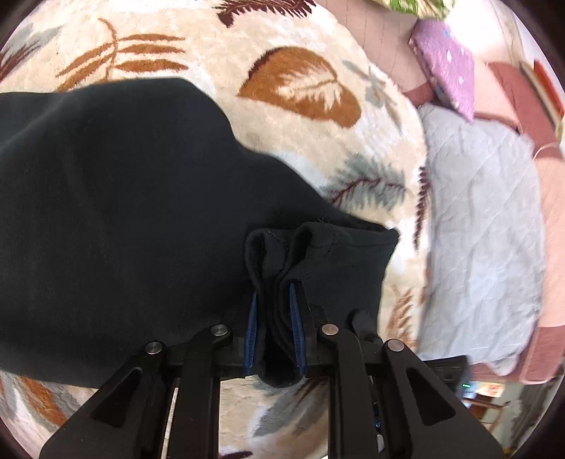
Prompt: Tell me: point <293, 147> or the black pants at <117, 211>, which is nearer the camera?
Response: The black pants at <117, 211>

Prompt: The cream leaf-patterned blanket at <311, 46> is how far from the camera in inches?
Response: Approximately 7.4 in

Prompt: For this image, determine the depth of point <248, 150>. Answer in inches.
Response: Approximately 4.8 in

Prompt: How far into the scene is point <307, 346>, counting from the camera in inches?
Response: Approximately 2.8 in

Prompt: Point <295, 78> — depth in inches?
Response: Approximately 6.4 in

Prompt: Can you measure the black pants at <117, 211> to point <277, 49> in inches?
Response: Approximately 7.7 in

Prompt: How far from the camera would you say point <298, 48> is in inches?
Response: Approximately 6.8 in

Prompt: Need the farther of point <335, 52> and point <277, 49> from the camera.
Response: Point <335, 52>

